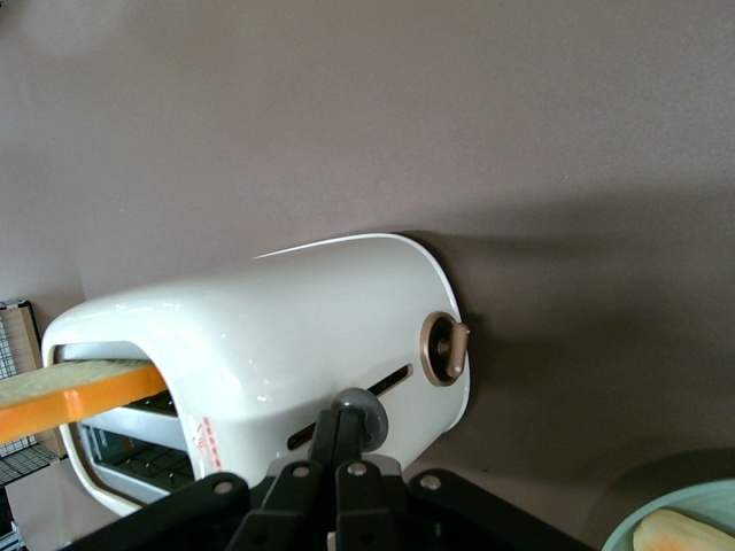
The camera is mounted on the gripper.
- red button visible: No.
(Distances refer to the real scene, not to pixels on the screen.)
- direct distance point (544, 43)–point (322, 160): 0.161 metres.
